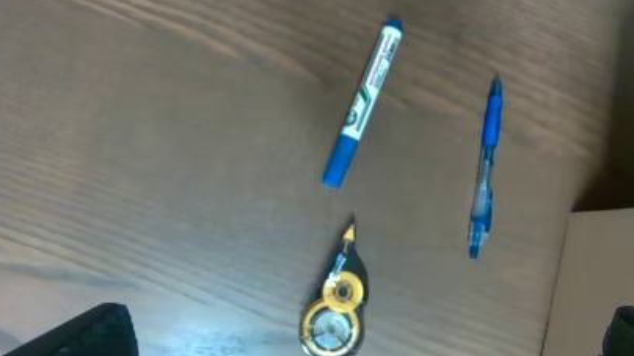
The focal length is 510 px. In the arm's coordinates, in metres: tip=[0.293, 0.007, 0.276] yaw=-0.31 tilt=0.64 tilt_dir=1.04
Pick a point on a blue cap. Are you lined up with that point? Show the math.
Blue cap: at (338, 167)
Going straight down, the gripper lands at: (300, 261)
Error right in the picture ~ 0.025 m
Error up in the picture ~ 0.070 m
Picture right, in the arm's axes = (cos(yaw), sin(yaw)) = (cos(-0.31), sin(-0.31)) = (0.952, -0.305)
Picture up, in the arm's axes = (-sin(yaw), cos(yaw)) = (0.305, 0.952)
Move = error right * picture right + error up * picture up = 0.025 * (0.952, -0.305) + 0.070 * (0.305, 0.952) = (0.045, 0.059) m
Goal = tip + move = (0.293, 0.007) + (0.045, 0.059) = (0.338, 0.066) m
Length of the move = sqrt(0.045**2 + 0.059**2) = 0.074 m
Lined up (within 0.02 m)? 0.074 >= 0.02, so no
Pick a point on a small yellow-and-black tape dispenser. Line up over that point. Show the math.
Small yellow-and-black tape dispenser: at (331, 330)
Going straight down, the gripper lands at: (300, 261)
Error right in the picture ~ 0.023 m
Error up in the picture ~ -0.047 m
Picture right, in the arm's axes = (cos(yaw), sin(yaw)) = (cos(-0.31), sin(-0.31)) = (0.952, -0.305)
Picture up, in the arm's axes = (-sin(yaw), cos(yaw)) = (0.305, 0.952)
Move = error right * picture right + error up * picture up = 0.023 * (0.952, -0.305) + (-0.047) * (0.305, 0.952) = (0.008, -0.052) m
Goal = tip + move = (0.293, 0.007) + (0.008, -0.052) = (0.301, -0.045) m
Length of the move = sqrt(0.008**2 + (-0.052)**2) = 0.053 m
Already lined up (within 0.02 m)? 0.053 >= 0.02, so no
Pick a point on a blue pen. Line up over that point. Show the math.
Blue pen: at (480, 217)
Going straight down, the gripper lands at: (300, 261)
Error right in the picture ~ 0.137 m
Error up in the picture ~ 0.034 m
Picture right, in the arm's axes = (cos(yaw), sin(yaw)) = (cos(-0.31), sin(-0.31)) = (0.952, -0.305)
Picture up, in the arm's axes = (-sin(yaw), cos(yaw)) = (0.305, 0.952)
Move = error right * picture right + error up * picture up = 0.137 * (0.952, -0.305) + 0.034 * (0.305, 0.952) = (0.141, -0.009) m
Goal = tip + move = (0.293, 0.007) + (0.141, -0.009) = (0.434, -0.002) m
Length of the move = sqrt(0.141**2 + (-0.009)**2) = 0.141 m
Already lined up (within 0.02 m)? 0.141 >= 0.02, so no
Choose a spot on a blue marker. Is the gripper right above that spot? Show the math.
Blue marker: at (380, 63)
Going straight down, the gripper lands at: (300, 261)
Error right in the picture ~ 0.056 m
Error up in the picture ~ 0.150 m
Picture right, in the arm's axes = (cos(yaw), sin(yaw)) = (cos(-0.31), sin(-0.31)) = (0.952, -0.305)
Picture up, in the arm's axes = (-sin(yaw), cos(yaw)) = (0.305, 0.952)
Move = error right * picture right + error up * picture up = 0.056 * (0.952, -0.305) + 0.150 * (0.305, 0.952) = (0.099, 0.126) m
Goal = tip + move = (0.293, 0.007) + (0.099, 0.126) = (0.392, 0.133) m
Length of the move = sqrt(0.099**2 + 0.126**2) = 0.160 m
Lined up (within 0.02 m)? 0.160 >= 0.02, so no
